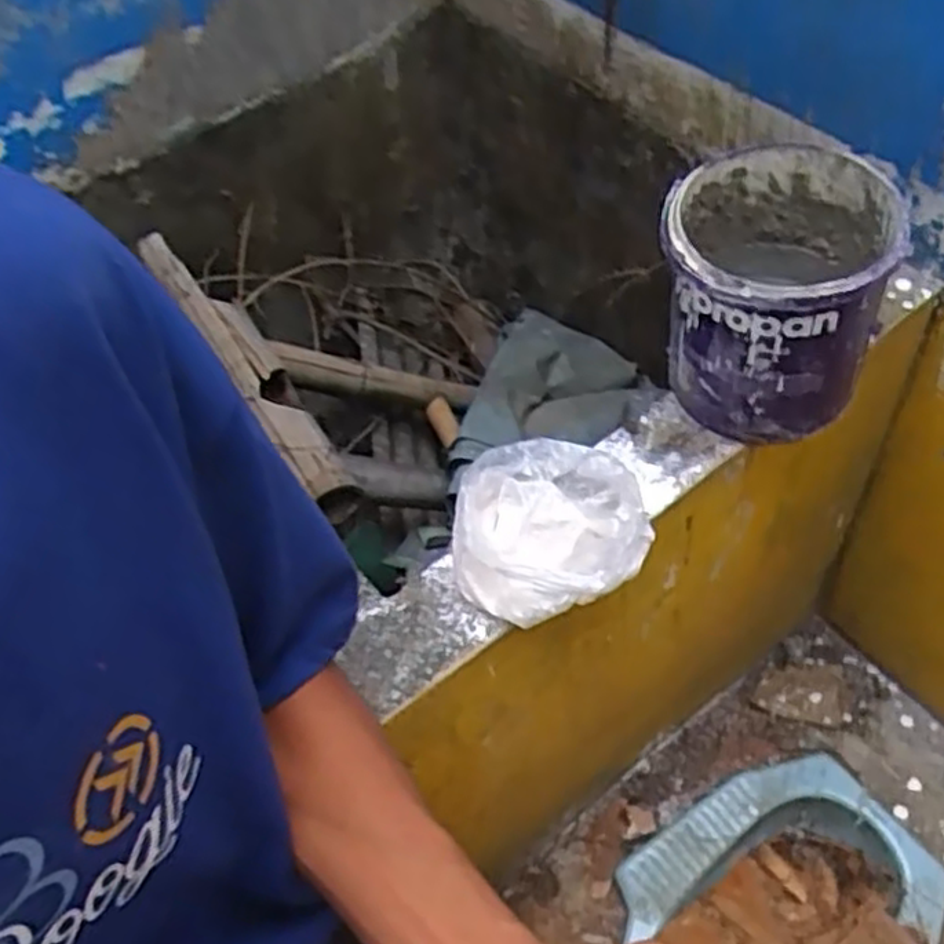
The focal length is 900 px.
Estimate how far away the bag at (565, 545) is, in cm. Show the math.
Endpoints: (451, 533), (654, 533)
Physical size ≈ 16.6 cm
Apparent size = 654 - 451 = 203 px
Depth = focal length × physical size / apparent size = 900 × 16.6 / 203 = 73.6 cm
